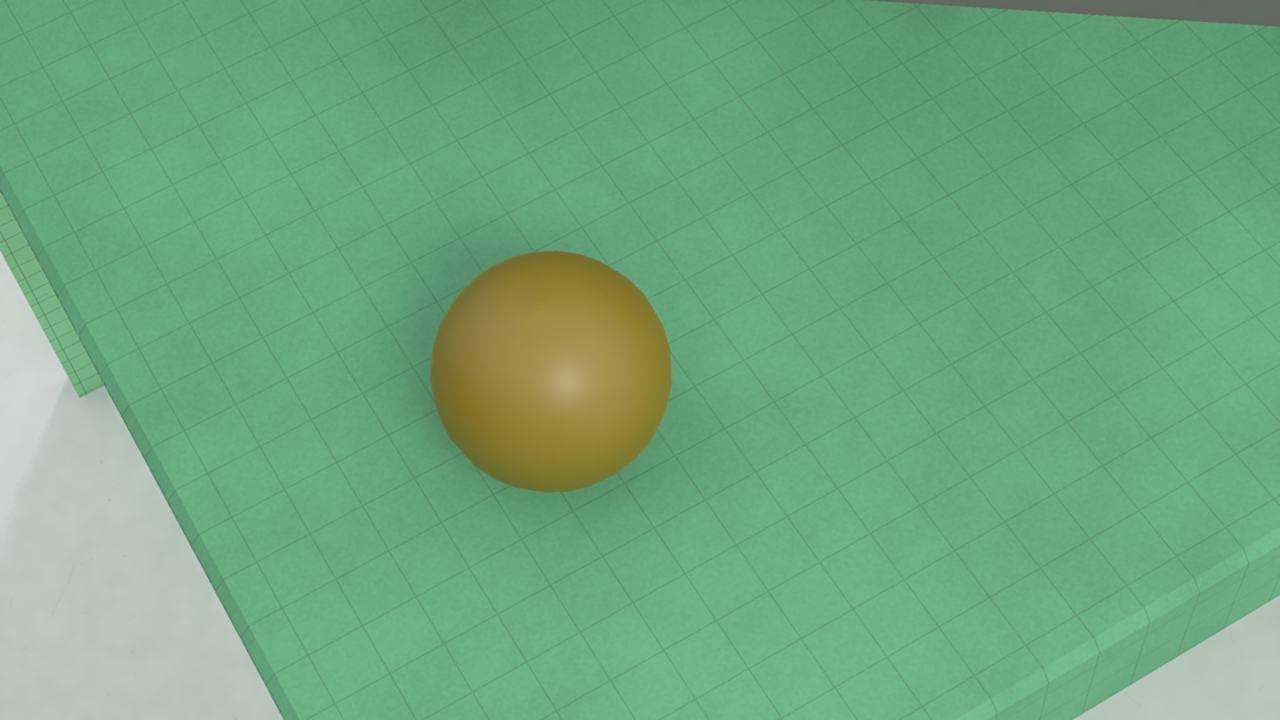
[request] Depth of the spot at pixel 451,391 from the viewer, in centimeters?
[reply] 35.4 centimetres.
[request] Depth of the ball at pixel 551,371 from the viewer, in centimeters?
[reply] 34.6 centimetres.
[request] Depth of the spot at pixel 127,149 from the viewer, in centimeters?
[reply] 42.1 centimetres.
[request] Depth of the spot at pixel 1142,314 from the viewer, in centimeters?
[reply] 38.9 centimetres.
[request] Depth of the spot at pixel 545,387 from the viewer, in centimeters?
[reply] 34.6 centimetres.
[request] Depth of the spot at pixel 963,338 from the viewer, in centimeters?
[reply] 38.8 centimetres.
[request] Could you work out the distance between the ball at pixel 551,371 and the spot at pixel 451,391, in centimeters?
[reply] approx 1.8 centimetres
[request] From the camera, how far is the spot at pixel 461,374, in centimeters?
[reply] About 35.2 centimetres from the camera.
